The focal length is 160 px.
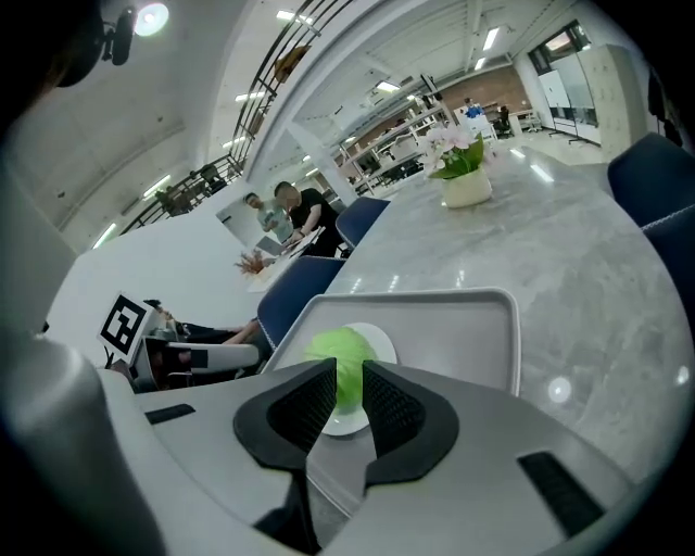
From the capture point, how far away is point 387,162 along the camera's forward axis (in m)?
2.251

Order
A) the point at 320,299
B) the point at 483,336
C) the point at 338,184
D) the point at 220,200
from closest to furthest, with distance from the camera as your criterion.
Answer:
the point at 483,336
the point at 320,299
the point at 338,184
the point at 220,200

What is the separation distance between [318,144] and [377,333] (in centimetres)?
327.0

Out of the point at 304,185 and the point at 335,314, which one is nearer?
the point at 335,314

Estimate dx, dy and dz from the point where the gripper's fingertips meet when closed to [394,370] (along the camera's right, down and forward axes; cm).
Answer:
(3.5, 0.0, -1.9)

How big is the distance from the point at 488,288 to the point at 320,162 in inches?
126.77

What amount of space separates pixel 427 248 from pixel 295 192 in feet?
4.925

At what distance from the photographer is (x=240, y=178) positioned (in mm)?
3513

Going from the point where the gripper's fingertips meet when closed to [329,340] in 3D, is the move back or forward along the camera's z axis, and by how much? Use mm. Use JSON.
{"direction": "forward", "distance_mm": 73}

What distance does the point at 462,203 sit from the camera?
0.328 m

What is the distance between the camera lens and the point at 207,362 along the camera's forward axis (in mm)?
131

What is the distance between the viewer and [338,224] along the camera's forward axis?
681mm

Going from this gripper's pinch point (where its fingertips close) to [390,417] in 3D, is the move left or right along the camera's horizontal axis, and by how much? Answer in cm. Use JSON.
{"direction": "right", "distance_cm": 3.0}

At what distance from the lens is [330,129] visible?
2785mm

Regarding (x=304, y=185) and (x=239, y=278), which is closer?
(x=239, y=278)

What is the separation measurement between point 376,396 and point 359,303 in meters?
0.216

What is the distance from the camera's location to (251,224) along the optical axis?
13.433 feet

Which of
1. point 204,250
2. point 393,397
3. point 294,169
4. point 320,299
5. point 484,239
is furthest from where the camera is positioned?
point 294,169

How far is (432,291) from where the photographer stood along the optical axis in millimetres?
200

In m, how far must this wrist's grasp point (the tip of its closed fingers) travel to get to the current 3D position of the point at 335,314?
0.222

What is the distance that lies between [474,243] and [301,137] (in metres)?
3.351

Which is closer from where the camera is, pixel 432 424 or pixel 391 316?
pixel 432 424

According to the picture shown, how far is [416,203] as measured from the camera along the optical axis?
52.3 centimetres

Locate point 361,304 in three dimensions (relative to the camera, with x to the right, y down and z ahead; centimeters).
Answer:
(2.5, 4.3, 29.8)

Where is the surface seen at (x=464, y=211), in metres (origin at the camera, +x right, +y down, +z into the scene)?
(0.276, -0.166, 0.321)

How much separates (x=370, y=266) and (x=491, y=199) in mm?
339

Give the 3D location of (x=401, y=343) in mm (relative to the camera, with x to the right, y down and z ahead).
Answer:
(70, 81, 199)
